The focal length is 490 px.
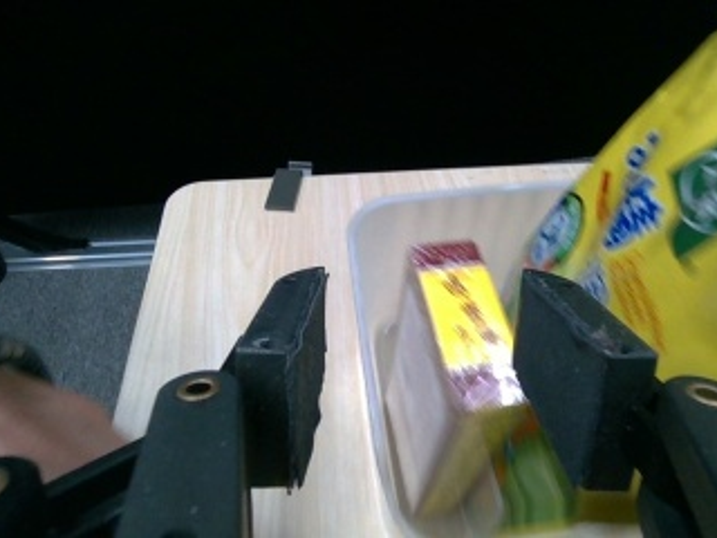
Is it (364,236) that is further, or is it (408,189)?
(408,189)

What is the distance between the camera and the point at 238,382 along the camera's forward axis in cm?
6.8

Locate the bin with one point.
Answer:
[368,337]

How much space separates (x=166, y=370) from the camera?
274 mm

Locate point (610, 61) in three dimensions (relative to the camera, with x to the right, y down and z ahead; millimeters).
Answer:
(426, -351, 805)

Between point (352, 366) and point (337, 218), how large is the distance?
0.391 ft

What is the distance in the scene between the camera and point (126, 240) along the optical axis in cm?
118.9

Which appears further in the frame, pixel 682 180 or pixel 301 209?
pixel 301 209

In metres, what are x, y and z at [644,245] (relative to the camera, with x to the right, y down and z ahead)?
(0.080, -0.007, 0.133)

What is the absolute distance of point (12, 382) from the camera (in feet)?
0.53

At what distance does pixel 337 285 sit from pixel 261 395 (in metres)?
0.24

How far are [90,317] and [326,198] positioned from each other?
910 mm

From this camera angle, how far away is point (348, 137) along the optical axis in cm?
90.3

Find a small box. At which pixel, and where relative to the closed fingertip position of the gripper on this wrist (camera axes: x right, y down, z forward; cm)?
[460, 370], offset (1.6, 2.2, 2.3)

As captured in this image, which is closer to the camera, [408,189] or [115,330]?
[408,189]

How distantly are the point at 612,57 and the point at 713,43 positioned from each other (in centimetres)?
79.6

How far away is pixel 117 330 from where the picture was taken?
3.431 ft

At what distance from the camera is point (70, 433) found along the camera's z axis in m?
0.15

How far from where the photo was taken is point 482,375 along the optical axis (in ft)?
0.44
